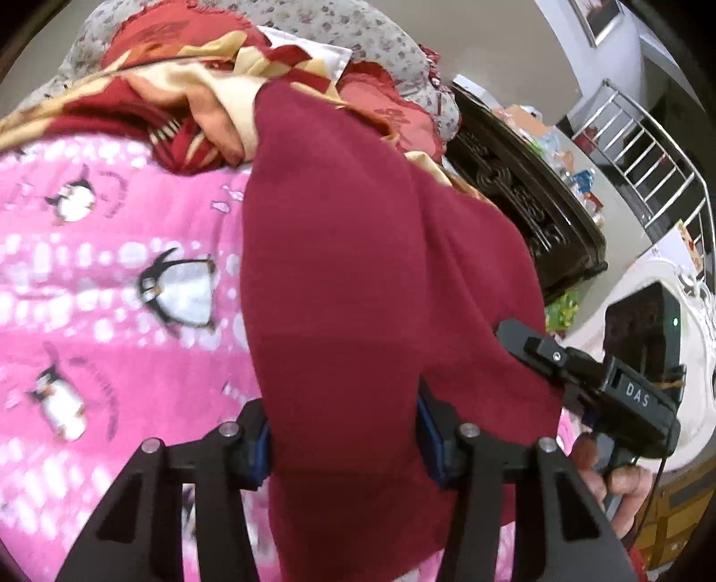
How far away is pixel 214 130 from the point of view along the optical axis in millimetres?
158

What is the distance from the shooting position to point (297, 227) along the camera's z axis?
96 mm

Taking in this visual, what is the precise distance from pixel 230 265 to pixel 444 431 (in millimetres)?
143

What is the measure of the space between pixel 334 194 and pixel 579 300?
1938 millimetres

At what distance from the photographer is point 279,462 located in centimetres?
8.2

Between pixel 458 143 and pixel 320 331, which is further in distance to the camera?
pixel 458 143

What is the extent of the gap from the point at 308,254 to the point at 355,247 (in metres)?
0.017

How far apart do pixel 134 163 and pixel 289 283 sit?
18.0 centimetres

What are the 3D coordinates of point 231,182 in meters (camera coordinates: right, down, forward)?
(-0.084, -0.090, 0.174)

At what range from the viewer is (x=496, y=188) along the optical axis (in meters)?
0.911

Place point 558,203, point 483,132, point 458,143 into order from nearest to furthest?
point 558,203 < point 483,132 < point 458,143

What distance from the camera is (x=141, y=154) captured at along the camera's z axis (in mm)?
147

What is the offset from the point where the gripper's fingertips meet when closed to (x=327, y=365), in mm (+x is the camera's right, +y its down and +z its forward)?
(-6, -15, -42)

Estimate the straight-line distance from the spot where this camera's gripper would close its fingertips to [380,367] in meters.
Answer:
0.043

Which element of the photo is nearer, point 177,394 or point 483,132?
point 177,394

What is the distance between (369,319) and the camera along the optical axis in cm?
9.3

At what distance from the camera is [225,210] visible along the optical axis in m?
0.162

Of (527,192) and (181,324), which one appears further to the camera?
(527,192)

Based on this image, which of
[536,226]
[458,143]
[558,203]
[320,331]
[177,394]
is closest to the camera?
[320,331]

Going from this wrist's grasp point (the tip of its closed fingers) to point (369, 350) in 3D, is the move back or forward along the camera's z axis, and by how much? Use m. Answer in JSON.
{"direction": "back", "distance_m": 0.039}

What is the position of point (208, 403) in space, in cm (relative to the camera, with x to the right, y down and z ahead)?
(-8.2, 5.8, 14.1)

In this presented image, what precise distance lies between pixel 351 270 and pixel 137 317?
0.131 m

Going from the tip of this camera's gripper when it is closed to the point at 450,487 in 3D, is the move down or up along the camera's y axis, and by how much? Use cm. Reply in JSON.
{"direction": "down", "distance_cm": 2.0}

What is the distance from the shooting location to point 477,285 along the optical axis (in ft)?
0.482

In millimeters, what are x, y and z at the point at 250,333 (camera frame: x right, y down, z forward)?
(-33, 9, 92)

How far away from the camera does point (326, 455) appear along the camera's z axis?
8.4 centimetres
